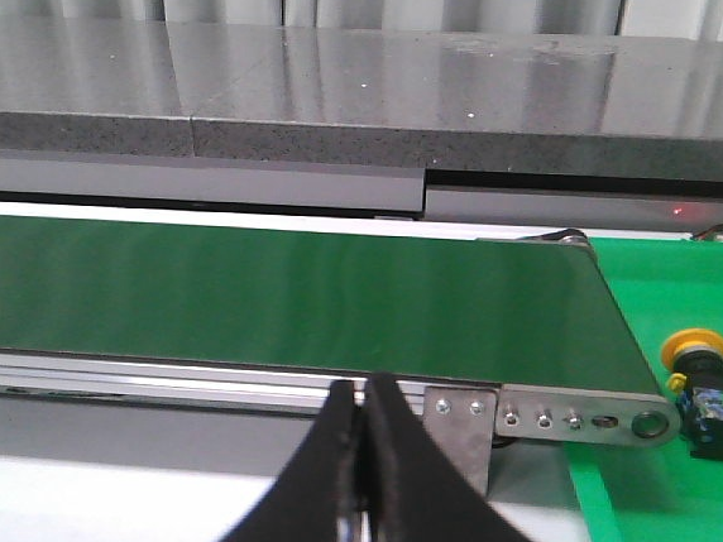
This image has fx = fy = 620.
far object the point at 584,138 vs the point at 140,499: point at 584,138
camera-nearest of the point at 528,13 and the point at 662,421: point at 662,421
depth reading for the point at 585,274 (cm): 38.6
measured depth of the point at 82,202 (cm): 63.6
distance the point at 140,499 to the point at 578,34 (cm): 111.1
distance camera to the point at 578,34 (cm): 114.0
